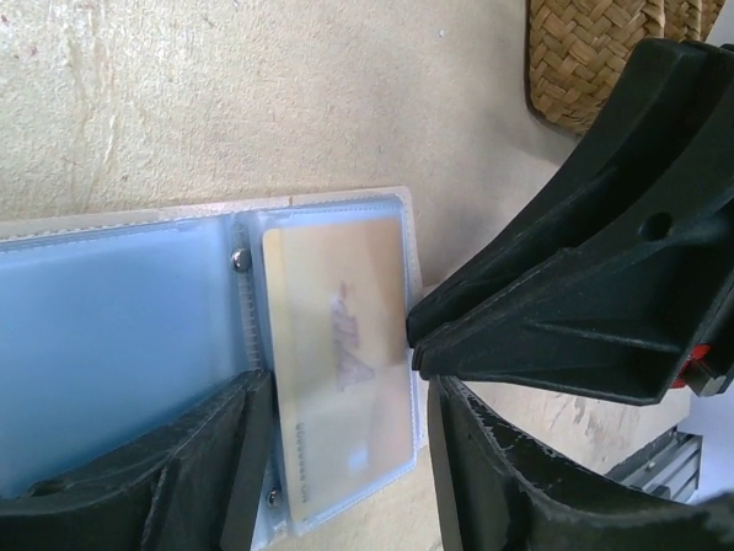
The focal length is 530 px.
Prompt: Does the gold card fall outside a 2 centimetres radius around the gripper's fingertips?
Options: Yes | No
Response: Yes

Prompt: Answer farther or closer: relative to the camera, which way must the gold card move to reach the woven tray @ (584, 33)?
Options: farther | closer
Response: farther

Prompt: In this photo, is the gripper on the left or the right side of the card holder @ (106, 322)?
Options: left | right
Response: right

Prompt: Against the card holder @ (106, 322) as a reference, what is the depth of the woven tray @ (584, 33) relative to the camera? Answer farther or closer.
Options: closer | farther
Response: farther

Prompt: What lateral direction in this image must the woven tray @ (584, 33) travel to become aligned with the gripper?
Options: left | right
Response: left

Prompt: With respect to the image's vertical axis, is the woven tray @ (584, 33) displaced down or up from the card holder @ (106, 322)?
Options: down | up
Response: up

